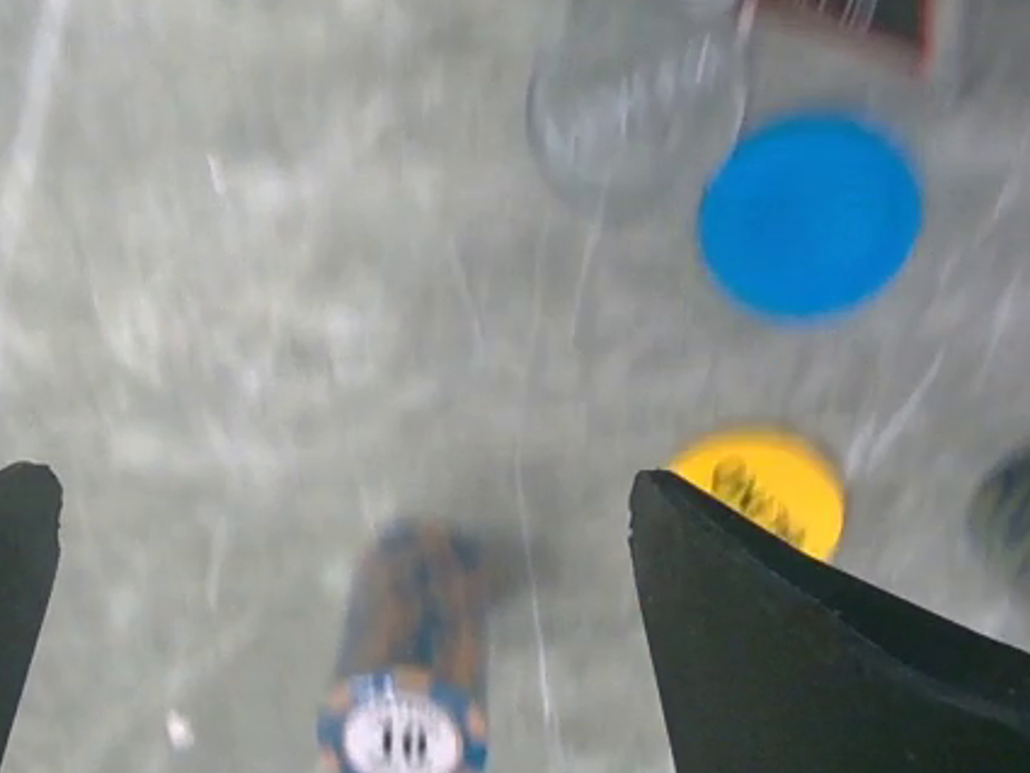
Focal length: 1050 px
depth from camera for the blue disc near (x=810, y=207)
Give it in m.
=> Roughly 0.248 meters from the viewpoint.
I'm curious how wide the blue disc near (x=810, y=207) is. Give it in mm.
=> Around 49 millimeters, I'd say.
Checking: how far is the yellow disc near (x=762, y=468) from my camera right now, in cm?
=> It's 27.3 centimeters away.
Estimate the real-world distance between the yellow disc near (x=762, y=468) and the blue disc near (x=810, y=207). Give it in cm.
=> Just about 6.9 centimeters.
